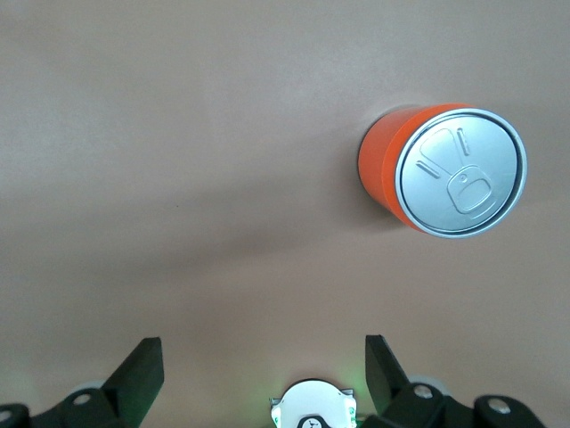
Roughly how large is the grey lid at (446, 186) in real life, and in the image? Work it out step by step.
True span ≈ 16.2 cm
Opposite edges: (412, 221), (509, 125)
Span in pixels = √((509 - 412)² + (221 - 125)²) = 136 px
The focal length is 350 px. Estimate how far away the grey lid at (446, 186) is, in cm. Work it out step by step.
Depth = focal length × true span / span in pixels = 350 × 16.2 / 136 = 41.7 cm
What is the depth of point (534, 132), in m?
0.60
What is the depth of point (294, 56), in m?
0.58
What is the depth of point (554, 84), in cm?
58.4
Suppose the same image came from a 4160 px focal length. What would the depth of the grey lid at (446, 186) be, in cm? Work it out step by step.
Depth = focal length × true span / span in pixels = 4160 × 16.2 / 136 = 495.5 cm
